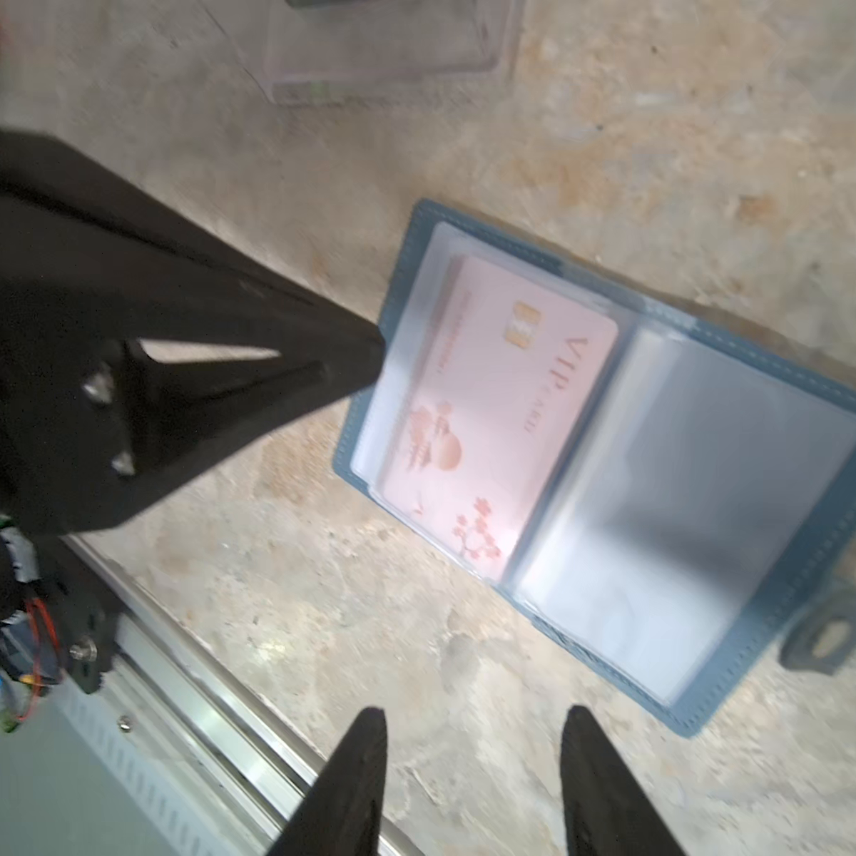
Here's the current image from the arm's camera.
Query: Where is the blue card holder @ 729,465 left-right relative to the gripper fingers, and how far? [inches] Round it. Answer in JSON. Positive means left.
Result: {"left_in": -3}
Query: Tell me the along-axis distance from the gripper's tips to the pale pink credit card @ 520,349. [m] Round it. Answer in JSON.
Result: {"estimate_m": 0.09}
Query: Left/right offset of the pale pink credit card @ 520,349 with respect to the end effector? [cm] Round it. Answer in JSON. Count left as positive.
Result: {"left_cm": -2}
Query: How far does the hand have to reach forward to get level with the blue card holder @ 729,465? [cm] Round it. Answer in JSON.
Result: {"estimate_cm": 6}
